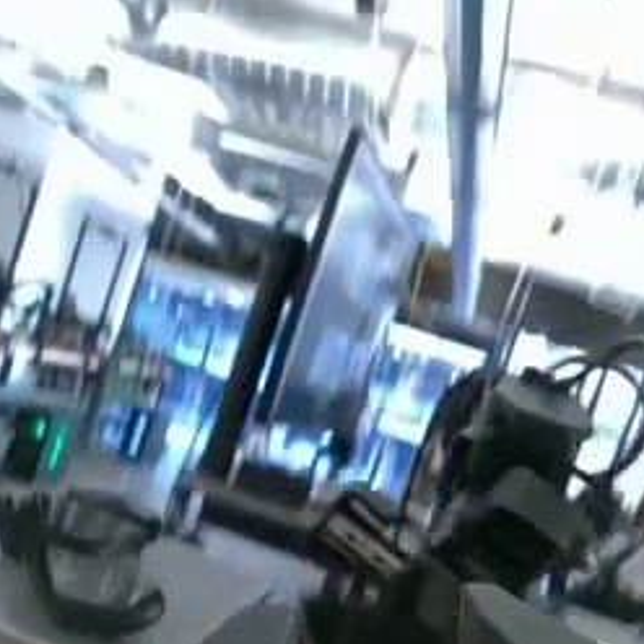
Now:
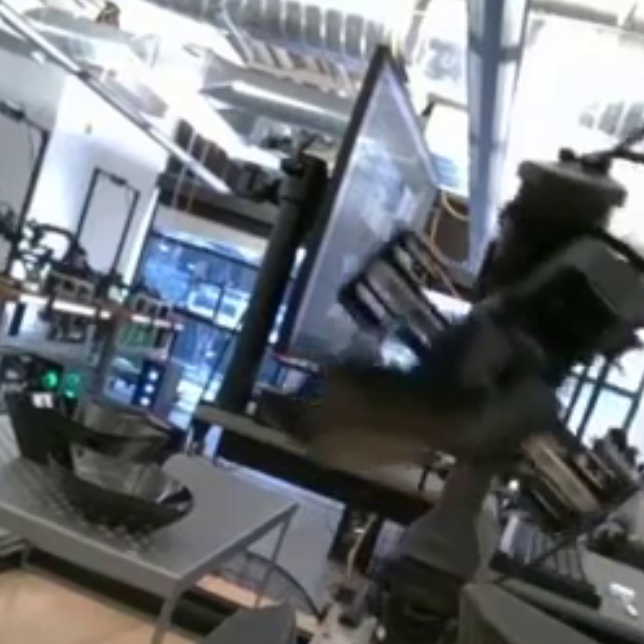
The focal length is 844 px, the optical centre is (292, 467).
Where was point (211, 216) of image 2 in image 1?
[198, 265]
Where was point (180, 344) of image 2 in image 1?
[169, 389]
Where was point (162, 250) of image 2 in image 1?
[150, 298]
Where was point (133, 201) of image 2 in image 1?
[122, 249]
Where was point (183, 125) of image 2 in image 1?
[169, 181]
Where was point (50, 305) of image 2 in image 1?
[38, 355]
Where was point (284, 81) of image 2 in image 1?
[269, 135]
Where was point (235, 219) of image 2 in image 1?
[221, 268]
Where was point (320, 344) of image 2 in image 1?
[301, 405]
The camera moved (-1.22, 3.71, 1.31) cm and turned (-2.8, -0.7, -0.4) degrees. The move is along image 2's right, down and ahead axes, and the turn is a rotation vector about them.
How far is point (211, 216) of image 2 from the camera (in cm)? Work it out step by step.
Match in image 1: (198, 265)
Lens distortion: small
Corrected for the turn = (198, 265) rotated by (2.8, 0.7, 0.4) degrees = (209, 221)
Disparity in y = 221 - 216 = 5 px, too small to triangulate
Estimated depth ~ 495.3 cm
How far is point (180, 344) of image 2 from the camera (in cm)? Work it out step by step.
Match in image 1: (169, 389)
Lens distortion: small
Corrected for the turn = (169, 389) rotated by (2.8, 0.7, 0.4) degrees = (180, 347)
Disparity in y = 347 - 344 = 3 px, too small to triangulate
Estimated depth ~ 496.5 cm
